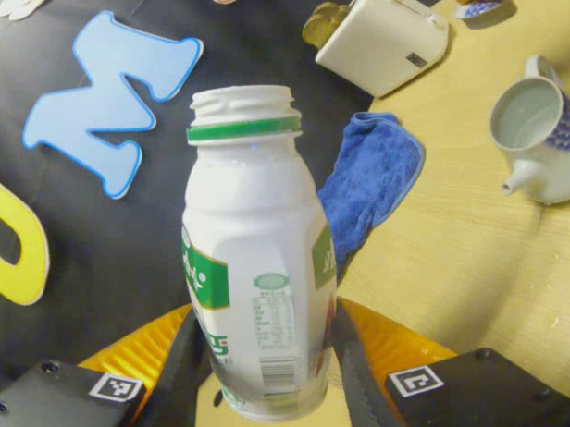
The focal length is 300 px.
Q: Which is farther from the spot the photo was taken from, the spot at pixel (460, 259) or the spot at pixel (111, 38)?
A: Looks like the spot at pixel (111, 38).
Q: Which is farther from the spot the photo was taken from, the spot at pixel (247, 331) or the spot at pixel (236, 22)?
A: Looks like the spot at pixel (236, 22).
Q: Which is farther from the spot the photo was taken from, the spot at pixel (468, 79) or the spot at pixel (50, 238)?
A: Looks like the spot at pixel (50, 238).
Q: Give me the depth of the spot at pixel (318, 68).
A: Approximately 54.6cm.
